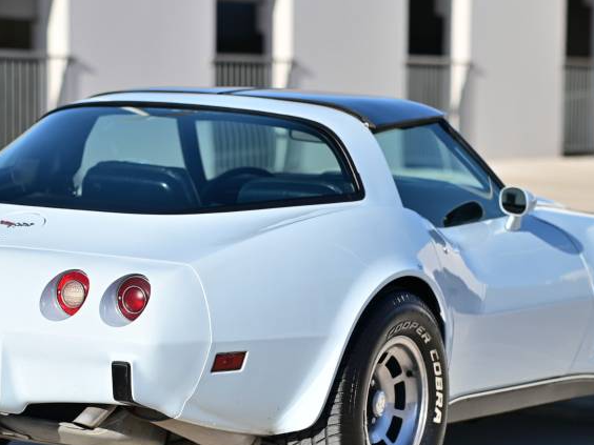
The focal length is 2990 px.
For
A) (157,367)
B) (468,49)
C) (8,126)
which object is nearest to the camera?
(157,367)

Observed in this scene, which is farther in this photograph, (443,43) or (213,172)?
(443,43)

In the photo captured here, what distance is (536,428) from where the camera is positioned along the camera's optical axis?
1192 centimetres

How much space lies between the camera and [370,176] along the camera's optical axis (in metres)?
9.61

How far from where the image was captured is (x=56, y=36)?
34.7 m

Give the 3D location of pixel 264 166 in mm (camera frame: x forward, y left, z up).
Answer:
(10873, 117, 203)

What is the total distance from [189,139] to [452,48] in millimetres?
33744

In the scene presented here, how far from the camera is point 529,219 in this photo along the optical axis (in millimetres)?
10885

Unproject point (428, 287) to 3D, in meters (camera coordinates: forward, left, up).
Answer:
(9.53, -0.42, -0.21)

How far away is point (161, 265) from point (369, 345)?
3.02 feet

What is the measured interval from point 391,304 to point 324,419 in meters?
0.48

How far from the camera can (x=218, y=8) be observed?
126 feet

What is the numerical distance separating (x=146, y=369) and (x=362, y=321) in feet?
3.61

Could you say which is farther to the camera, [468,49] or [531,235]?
[468,49]

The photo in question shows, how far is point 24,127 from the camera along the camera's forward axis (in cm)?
3414

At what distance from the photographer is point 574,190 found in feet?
115

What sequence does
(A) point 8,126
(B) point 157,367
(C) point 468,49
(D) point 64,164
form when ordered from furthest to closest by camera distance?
1. (C) point 468,49
2. (A) point 8,126
3. (D) point 64,164
4. (B) point 157,367

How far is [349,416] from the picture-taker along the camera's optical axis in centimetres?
885

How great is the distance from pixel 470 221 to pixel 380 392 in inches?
48.8

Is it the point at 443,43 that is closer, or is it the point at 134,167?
the point at 134,167

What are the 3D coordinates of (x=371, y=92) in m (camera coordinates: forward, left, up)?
(40.73, -1.01, 1.78)

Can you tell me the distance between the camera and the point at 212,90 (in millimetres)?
10468

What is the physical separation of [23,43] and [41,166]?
2538 cm
